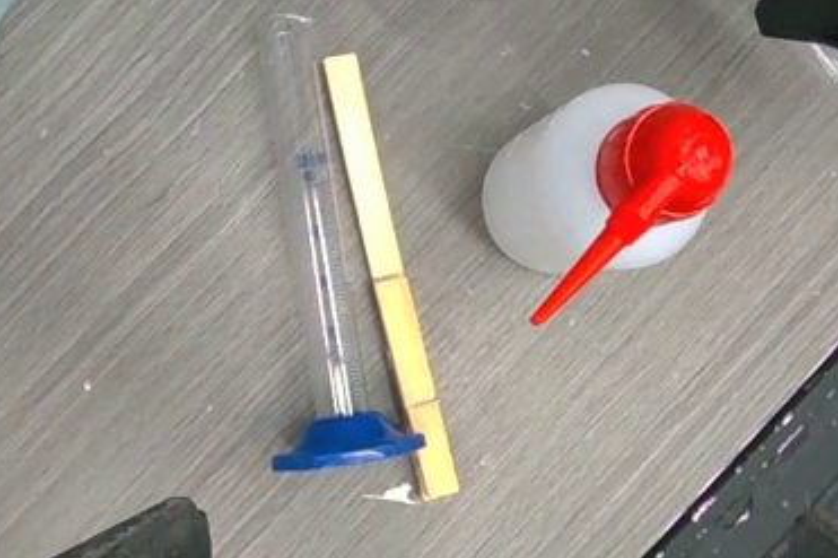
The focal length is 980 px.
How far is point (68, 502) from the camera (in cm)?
37.4
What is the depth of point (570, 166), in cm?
30.7
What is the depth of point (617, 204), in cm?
28.3
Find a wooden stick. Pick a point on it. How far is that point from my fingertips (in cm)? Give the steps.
Where the fingertips would meet: pixel (495, 519), depth ≈ 14.9 cm
Wooden stick: pixel (437, 473), depth ≈ 38.9 cm
Ahead = object depth - fingertip depth = 38.9 - 14.9 = 24.0 cm
Right of the fingertips ≈ -2.7 cm
Down from the fingertips ≈ 1.1 cm
Total distance = sqrt(ahead^2 + right^2 + down^2) = sqrt(24.0^2 + (-2.7)^2 + 1.1^2) = 24.2 cm
